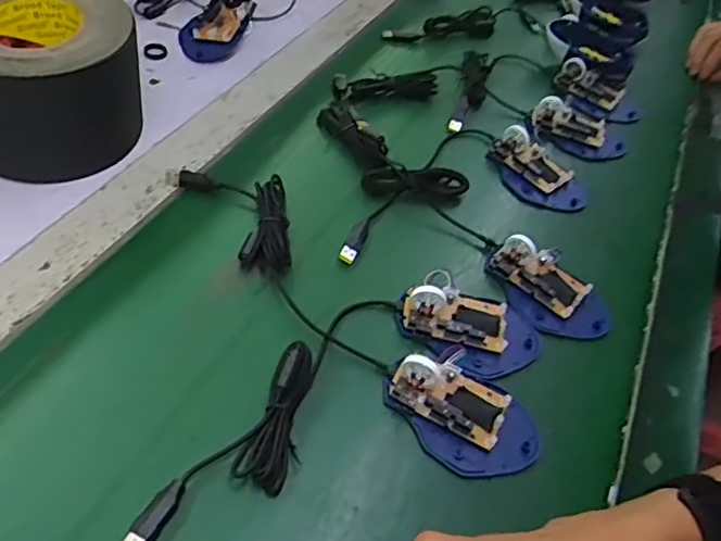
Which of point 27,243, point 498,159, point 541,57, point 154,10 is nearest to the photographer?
point 27,243

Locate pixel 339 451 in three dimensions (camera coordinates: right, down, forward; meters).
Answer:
(-0.014, 0.117, 0.395)

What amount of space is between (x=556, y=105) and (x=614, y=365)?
12.79 inches

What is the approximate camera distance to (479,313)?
476 millimetres

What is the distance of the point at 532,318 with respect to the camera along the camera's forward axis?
486 millimetres

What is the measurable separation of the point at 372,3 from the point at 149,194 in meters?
0.486

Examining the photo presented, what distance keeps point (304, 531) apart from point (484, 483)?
124mm

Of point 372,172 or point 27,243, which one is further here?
point 372,172

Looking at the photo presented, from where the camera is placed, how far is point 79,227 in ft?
1.598

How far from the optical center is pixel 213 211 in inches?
20.82

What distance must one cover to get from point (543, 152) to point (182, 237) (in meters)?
0.371

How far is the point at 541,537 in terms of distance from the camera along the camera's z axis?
31.1 cm

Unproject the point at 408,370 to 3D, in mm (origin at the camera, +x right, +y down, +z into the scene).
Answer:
(33, 69, 418)

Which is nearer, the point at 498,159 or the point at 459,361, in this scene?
the point at 459,361

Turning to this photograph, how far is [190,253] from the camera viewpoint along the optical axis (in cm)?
49.8

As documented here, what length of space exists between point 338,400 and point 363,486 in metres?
0.061

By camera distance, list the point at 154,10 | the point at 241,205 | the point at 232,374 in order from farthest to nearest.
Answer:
1. the point at 154,10
2. the point at 241,205
3. the point at 232,374

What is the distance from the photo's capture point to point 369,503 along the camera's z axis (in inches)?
14.82

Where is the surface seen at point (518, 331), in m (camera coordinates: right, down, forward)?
(0.122, 0.048, 0.475)

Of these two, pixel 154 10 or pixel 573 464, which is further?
pixel 154 10

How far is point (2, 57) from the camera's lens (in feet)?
1.464

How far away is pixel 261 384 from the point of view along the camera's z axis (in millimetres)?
412

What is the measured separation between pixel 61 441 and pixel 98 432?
0.021 metres
